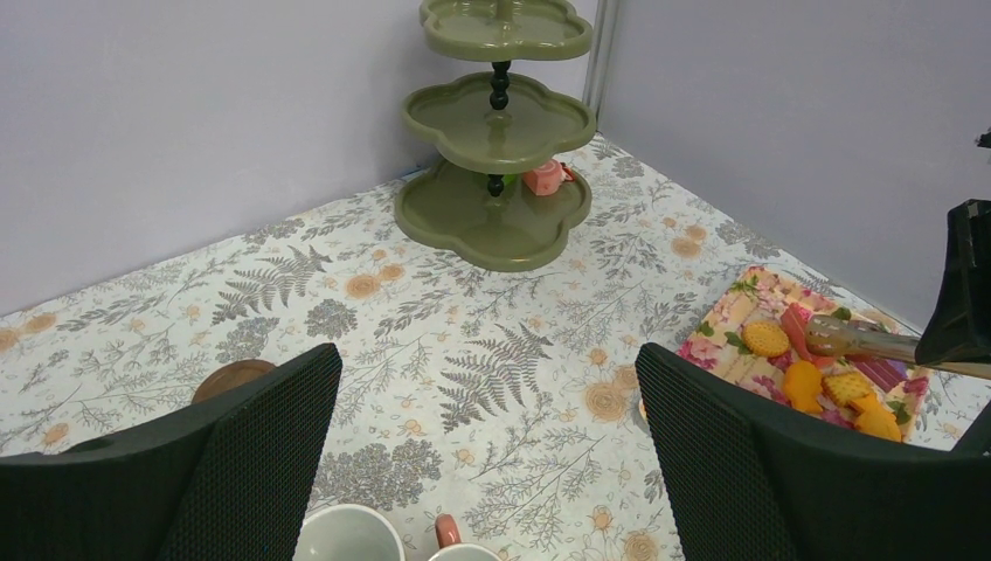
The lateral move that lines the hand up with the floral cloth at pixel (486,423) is 0.9 cm to the left.
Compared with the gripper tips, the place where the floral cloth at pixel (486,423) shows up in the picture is lower.
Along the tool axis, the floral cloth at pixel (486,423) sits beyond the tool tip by 13.0 cm.
